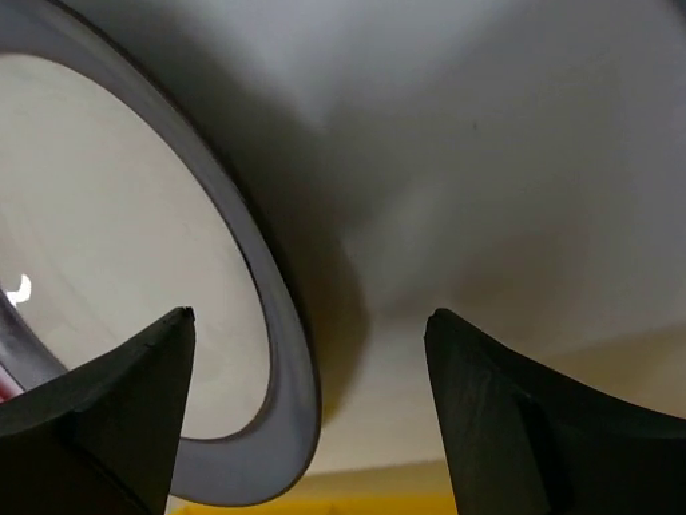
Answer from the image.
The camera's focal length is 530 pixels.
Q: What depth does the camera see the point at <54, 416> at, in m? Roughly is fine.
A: about 0.07 metres
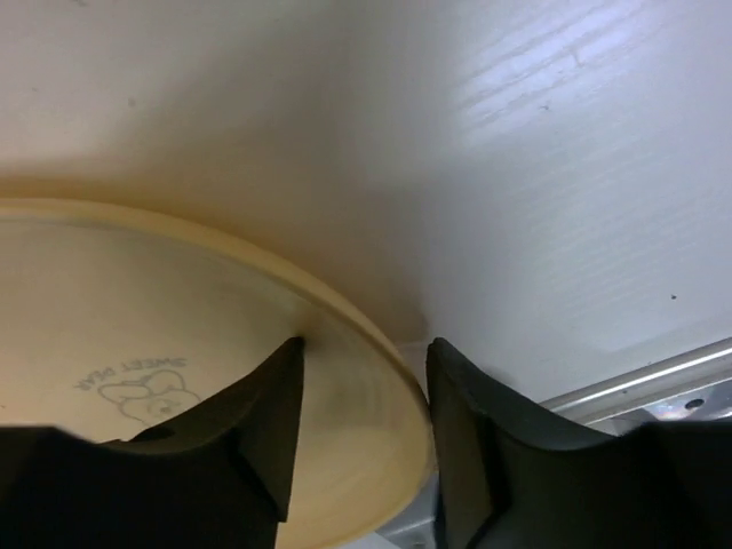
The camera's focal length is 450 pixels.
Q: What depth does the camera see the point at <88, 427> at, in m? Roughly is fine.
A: about 0.17 metres
